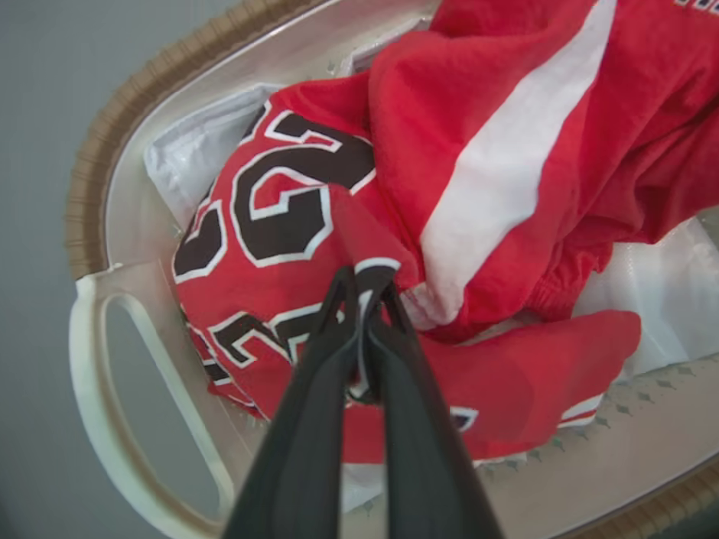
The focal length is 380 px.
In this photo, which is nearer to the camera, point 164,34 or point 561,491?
point 561,491

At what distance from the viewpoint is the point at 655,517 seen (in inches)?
5.22

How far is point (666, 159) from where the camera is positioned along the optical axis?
15.1cm

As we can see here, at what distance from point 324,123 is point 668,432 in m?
0.200

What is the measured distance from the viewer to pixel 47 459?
30.4 centimetres

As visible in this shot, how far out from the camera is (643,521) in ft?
0.439

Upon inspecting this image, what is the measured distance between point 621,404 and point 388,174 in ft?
0.554

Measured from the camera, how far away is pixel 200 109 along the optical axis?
0.147 metres

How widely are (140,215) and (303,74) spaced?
93 mm

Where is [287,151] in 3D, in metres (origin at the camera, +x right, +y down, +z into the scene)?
(-0.026, -0.044, 0.136)

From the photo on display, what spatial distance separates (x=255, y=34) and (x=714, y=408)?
24.9 centimetres

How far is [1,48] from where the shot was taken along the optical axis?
267mm

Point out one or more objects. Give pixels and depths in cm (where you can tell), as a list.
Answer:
- basket (91, 170): 13.1 cm
- red clothing (473, 132)

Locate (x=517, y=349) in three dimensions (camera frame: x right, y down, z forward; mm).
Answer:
(57, 28, 135)

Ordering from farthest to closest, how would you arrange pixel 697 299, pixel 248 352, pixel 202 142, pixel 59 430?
pixel 59 430
pixel 697 299
pixel 202 142
pixel 248 352

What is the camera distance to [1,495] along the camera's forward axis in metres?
0.307

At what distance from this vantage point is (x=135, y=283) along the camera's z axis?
147 millimetres

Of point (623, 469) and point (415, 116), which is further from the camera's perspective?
point (623, 469)
